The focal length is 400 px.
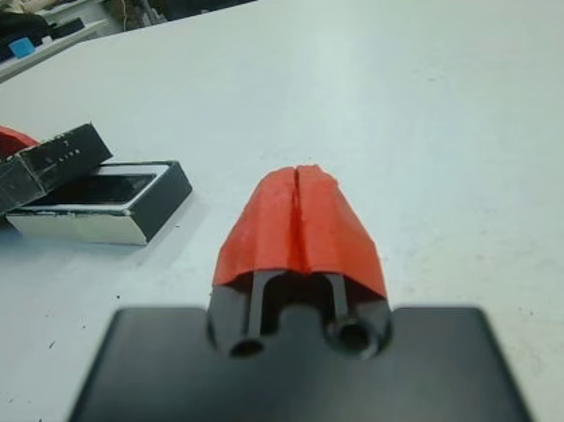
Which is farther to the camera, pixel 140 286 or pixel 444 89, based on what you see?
pixel 444 89

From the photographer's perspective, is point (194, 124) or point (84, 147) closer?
point (84, 147)

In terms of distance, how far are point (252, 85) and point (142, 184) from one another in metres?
0.184

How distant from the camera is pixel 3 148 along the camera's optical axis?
28.9 centimetres

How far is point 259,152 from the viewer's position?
26.1cm

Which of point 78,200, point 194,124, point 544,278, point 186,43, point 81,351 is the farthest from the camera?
point 186,43

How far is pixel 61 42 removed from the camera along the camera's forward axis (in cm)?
112.4

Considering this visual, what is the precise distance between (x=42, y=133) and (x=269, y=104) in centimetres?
27.7

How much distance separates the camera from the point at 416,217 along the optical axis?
0.565 feet

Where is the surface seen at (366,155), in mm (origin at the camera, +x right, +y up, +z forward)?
(47, 31, 221)

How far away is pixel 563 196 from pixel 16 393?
0.229 m

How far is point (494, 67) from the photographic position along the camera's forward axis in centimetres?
25.8

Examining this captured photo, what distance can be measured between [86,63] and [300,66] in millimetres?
490

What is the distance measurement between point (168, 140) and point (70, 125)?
0.580 feet

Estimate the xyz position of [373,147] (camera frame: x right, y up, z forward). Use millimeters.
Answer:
(52, 36, 225)

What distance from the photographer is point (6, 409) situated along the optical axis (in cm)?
15.3

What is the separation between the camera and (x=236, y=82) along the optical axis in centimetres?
38.6

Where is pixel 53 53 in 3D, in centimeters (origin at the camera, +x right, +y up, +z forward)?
(-61.1, 42.3, 109.2)

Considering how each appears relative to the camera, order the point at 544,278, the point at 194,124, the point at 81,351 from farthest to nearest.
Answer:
the point at 194,124 → the point at 81,351 → the point at 544,278

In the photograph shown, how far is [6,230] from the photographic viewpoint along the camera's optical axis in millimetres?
279

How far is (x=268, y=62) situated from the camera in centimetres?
40.4

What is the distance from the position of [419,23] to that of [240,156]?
0.228 meters

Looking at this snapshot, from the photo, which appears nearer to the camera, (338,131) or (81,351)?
(81,351)
